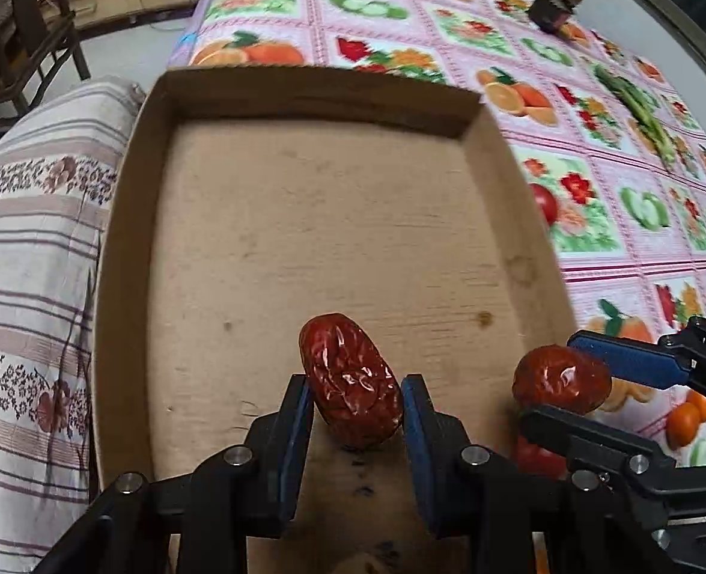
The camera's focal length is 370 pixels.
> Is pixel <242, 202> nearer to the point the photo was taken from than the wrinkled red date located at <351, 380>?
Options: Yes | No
No
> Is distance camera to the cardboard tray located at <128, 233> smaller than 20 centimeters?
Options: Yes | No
Yes
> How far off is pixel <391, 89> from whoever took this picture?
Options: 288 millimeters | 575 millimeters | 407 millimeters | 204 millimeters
204 millimeters
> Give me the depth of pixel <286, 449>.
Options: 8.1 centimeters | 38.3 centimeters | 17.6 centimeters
8.1 centimeters
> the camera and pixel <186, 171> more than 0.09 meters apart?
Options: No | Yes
Yes
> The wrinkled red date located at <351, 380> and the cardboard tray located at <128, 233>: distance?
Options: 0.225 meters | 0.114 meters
0.114 meters
